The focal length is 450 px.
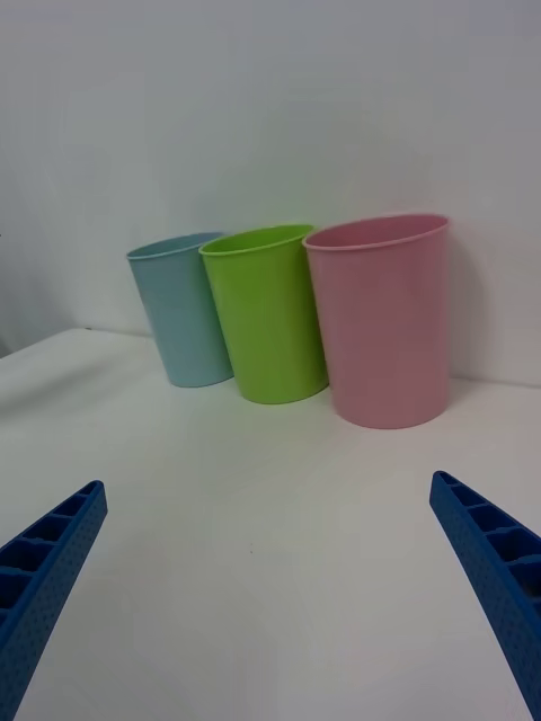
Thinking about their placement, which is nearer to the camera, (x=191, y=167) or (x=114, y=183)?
(x=191, y=167)

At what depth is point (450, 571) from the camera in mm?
346

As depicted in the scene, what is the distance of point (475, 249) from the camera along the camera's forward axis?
490mm

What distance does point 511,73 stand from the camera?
389 millimetres

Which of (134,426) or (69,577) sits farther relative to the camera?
(134,426)

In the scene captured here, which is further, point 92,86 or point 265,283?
point 92,86

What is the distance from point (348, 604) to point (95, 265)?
0.86 meters

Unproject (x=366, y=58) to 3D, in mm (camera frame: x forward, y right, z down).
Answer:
(452, 104, -316)

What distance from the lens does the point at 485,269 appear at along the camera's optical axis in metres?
0.49

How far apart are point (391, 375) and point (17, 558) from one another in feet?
1.37

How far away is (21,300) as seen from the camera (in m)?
1.24

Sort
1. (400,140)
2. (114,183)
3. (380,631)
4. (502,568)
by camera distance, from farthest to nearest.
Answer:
(114,183), (400,140), (380,631), (502,568)

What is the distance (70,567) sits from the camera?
123 mm

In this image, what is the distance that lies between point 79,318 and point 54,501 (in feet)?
2.24

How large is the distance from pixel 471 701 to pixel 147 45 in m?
0.79

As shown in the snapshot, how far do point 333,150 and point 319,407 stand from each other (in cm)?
32.2

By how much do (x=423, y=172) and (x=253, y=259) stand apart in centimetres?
20.8

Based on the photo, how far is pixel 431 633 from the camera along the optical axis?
30.9 cm

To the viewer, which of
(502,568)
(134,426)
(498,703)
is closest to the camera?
(502,568)

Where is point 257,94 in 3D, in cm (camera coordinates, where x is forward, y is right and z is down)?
(54.8, -1.0, -33.7)

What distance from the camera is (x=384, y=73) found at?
0.45 m

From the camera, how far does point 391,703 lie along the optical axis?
0.922 ft

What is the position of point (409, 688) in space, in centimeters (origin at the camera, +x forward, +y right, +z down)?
(28.5, 9.4, 21.2)
